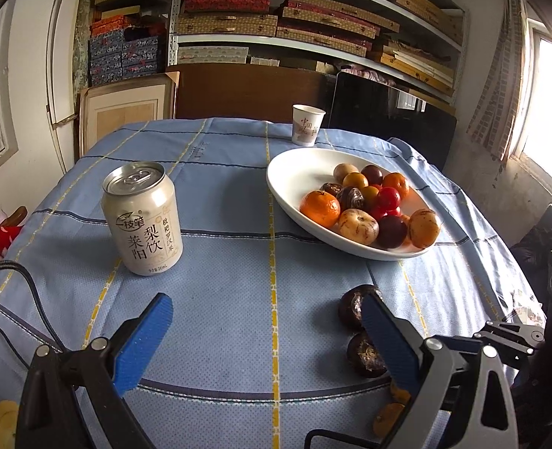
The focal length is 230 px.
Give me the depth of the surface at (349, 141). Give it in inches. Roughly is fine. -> The camera is separated from the surface at (349, 141) by 23 in.
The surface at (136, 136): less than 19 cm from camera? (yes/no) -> No
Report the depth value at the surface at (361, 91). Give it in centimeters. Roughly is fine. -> The surface at (361, 91) is at a depth of 107 cm.
